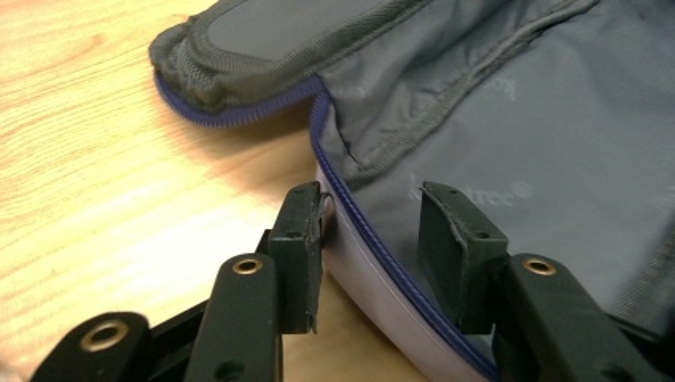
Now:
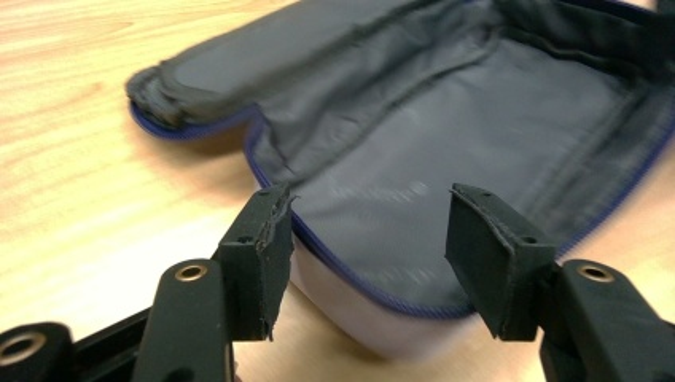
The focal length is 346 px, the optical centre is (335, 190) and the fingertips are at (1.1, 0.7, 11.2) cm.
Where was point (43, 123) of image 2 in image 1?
[39, 86]
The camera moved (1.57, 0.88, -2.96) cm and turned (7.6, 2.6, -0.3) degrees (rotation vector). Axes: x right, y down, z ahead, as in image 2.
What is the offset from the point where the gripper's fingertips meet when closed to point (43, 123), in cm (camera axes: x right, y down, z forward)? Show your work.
In image 1: (39, 86)
Lens distortion: small
With the camera's turn undone = (39, 86) rotated by (-7.6, -2.6, 0.3) degrees = (21, 130)
Disparity in x = 21 - 43 = -22 px
Pixels from centre = 21 - 335 = -314 px
Depth = (focal length · move right - pixels from centre · move ahead) / disparity = (346 · 1.57 - (-314) · (-2.96)) / (-22) = (543.22 - 929.44) / (-22) = -386.22 / (-22) = 17.6 cm
Right of the camera ≈ -15.1 cm
Down from the camera ≈ -3.4 cm
Offset = (right, down, depth) - fingertips = (-15.1, -3.4, 17.6) - (1.1, 0.7, 11.2) = (-16.2, -4.1, 6.4) cm
Between the fingers? no
